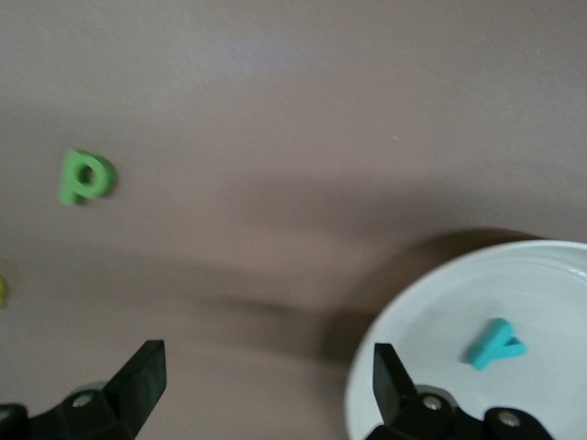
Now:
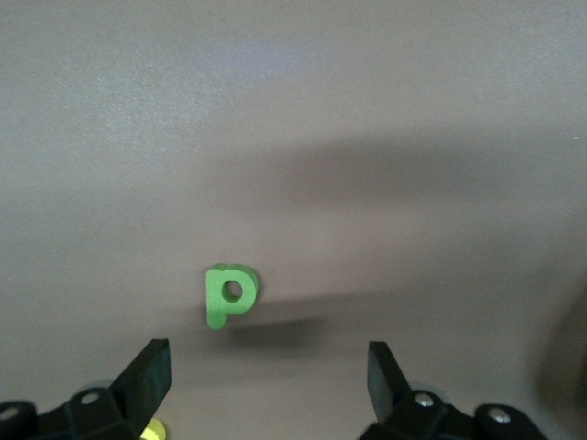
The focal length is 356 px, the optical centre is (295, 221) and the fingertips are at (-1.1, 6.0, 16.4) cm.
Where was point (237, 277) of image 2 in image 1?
[94, 165]
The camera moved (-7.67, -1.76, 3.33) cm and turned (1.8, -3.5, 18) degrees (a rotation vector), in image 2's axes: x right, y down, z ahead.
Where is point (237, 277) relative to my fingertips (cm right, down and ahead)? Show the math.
Match in image 1: (94, 165)
Lens distortion: small
Corrected for the turn = (94, 165) rotated by (-1.8, 3.5, -18) degrees = (116, 237)
Parallax in x = 116 - 237 = -121 px
Pixels from centre = 116 - 295 = -179 px
Depth = (focal length * move right - pixels from centre * move ahead) / parallax = (356 * (-7.67) - (-179) * 3.33) / (-121) = (-2730.52 - (-596.07)) / (-121) = -2134.45 / (-121) = 17.6 cm
Right of the camera = (x - centre x) * depth / focal length = (237 - 295) * 17.6 / 356 = -2.9 cm
Down from the camera = (y - centre y) * depth / focal length = (277 - 221) * 17.6 / 356 = 2.8 cm
Offset = (right, down, depth) - fingertips = (-2.9, 2.8, 17.6) - (-1.1, 6.0, 16.4) = (-1.8, -3.2, 1.2) cm
Between the fingers? no
